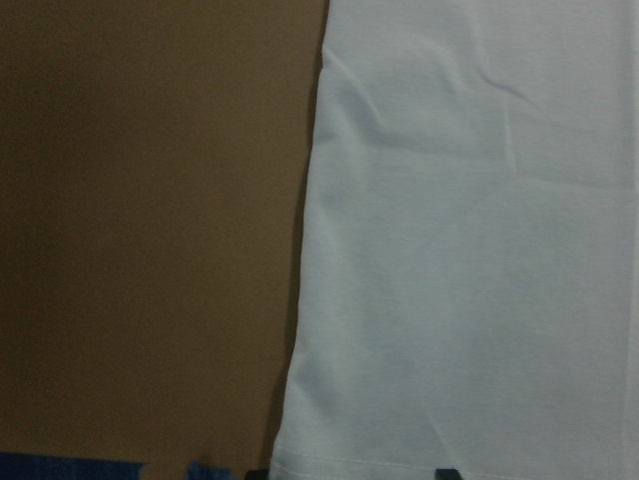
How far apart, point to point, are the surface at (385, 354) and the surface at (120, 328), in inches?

3.7 in

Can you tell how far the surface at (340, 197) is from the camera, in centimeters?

17.6 cm

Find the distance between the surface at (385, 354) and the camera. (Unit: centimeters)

17.1 cm

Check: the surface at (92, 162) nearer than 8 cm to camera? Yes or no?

No

